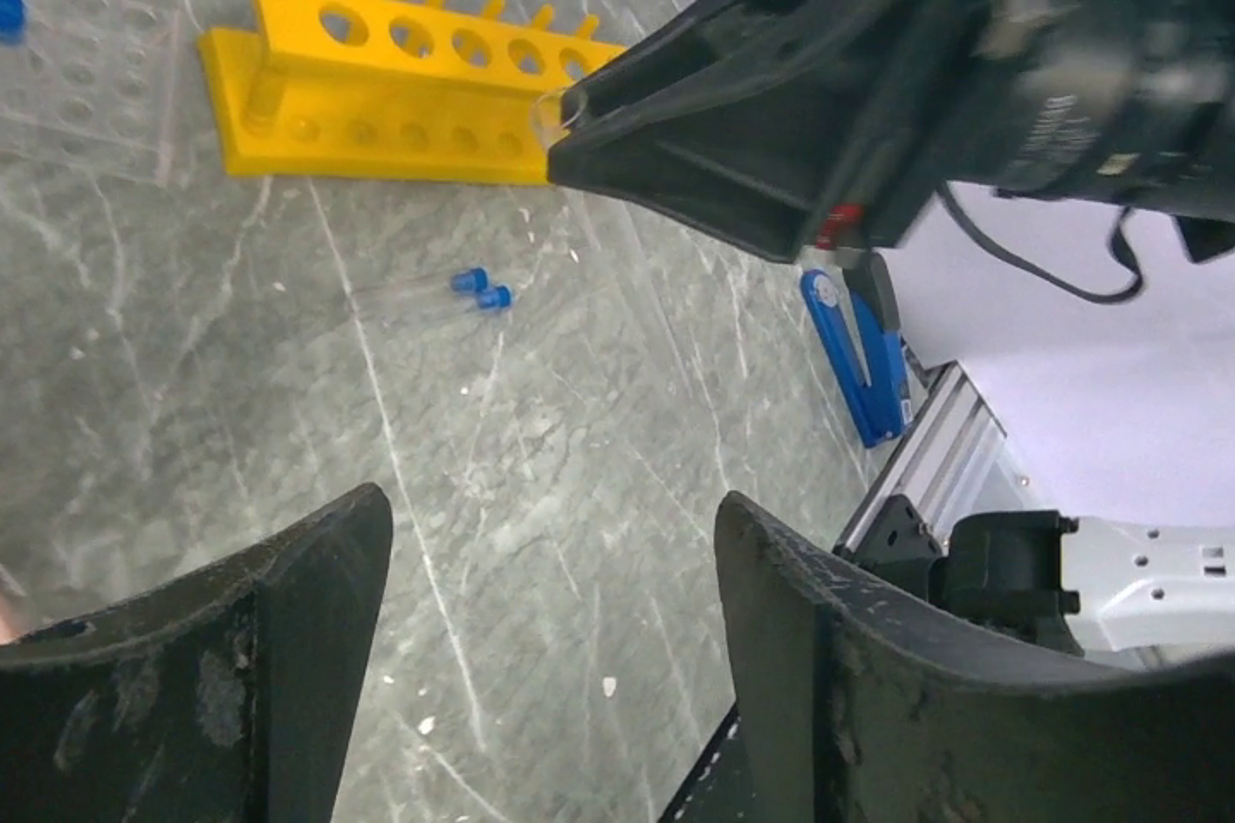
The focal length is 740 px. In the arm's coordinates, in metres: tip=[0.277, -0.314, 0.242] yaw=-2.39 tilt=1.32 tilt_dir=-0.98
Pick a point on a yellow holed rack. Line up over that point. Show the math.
Yellow holed rack: pixel (393, 120)
Where the gripper would land: (291, 614)
Gap right in the image ≈ 0.009 m
Gap up in the image ≈ 0.268 m
Image right, in the arm's axes = (cos(yaw), sin(yaw)) = (cos(-2.39), sin(-2.39)) = (-0.731, -0.683)
Image up, in the arm's axes = (-sin(yaw), cos(yaw)) = (0.683, -0.731)
Move = gap right · image right + gap up · image up = 0.009 · (-0.731, -0.683) + 0.268 · (0.683, -0.731) = (0.176, -0.202) m
Target = tip + move = (0.277, -0.314) + (0.176, -0.202) = (0.453, -0.516) m
Distance to move = √(0.176² + (-0.202)²) = 0.268 m
Already lined up (within 0.02 m)? 0.268 ≥ 0.02, so no
